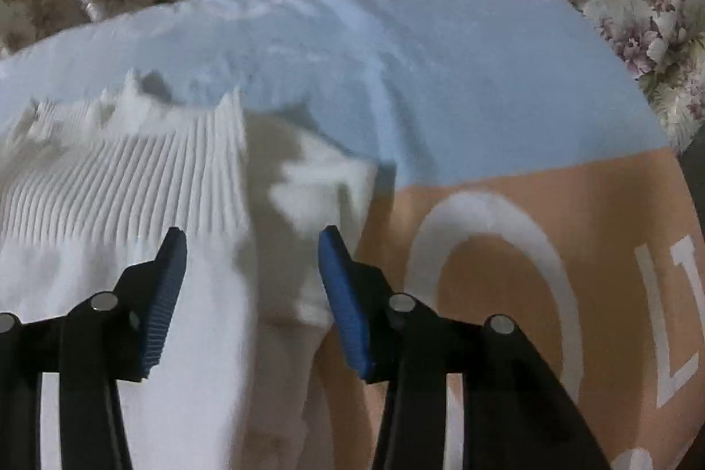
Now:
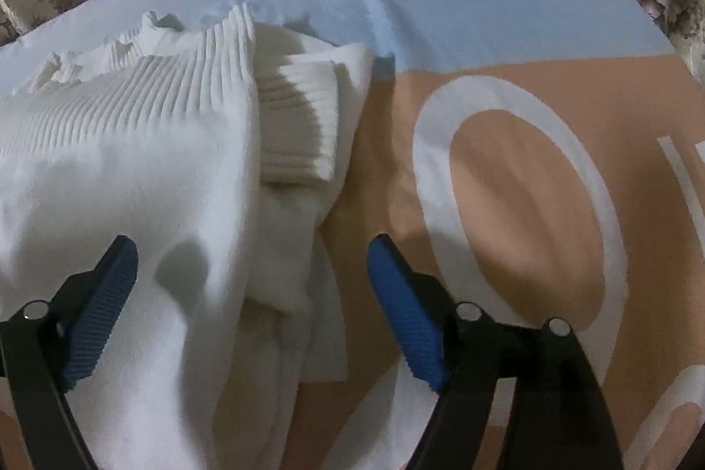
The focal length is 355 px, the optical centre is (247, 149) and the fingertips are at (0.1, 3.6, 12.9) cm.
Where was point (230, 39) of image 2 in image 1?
[221, 145]
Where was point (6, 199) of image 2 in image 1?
out of view
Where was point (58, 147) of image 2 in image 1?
[44, 243]
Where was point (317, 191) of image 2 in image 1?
[314, 329]
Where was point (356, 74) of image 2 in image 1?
[358, 197]
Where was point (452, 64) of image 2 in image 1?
[452, 175]
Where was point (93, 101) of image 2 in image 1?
[79, 186]
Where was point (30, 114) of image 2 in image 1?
[10, 187]
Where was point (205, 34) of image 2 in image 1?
[195, 122]
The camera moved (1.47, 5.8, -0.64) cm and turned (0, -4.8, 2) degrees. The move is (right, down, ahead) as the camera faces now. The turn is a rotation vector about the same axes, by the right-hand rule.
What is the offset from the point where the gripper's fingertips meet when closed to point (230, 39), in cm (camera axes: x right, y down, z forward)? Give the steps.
Same point in image 1: (221, 145)
Lens distortion: small
Without the rotation = (221, 145) rotated by (0, 4.8, -2) degrees = (251, 145)
Parallax in y = 145 - 39 = 106 px
Pixels from centre = 145 - 149 = -4 px
Depth = (focal length × move down - pixels from centre × move ahead) / parallax = (355 × 5.8 - (-4) × (-0.64)) / 106 = (2059 - 2.56) / 106 = 2056.44 / 106 = 19.4 cm
Right of the camera ≈ -1.0 cm
Down from the camera ≈ -6.2 cm
Offset = (right, down, depth) - fingertips = (-1.0, -6.2, 19.4) - (0.1, 3.6, 12.9) = (-1.1, -9.8, 6.5) cm
Between the fingers? no
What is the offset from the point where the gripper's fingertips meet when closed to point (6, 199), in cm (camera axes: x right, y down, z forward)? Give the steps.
Same point in image 1: out of view, so can't triangulate
Depth ≈ 18.3 cm
Right of the camera ≈ -15.1 cm
Down from the camera ≈ 3.2 cm
Offset = (right, down, depth) - fingertips = (-15.1, 3.2, 18.3) - (0.1, 3.6, 12.9) = (-15.2, -0.4, 5.4) cm
Between the fingers? no
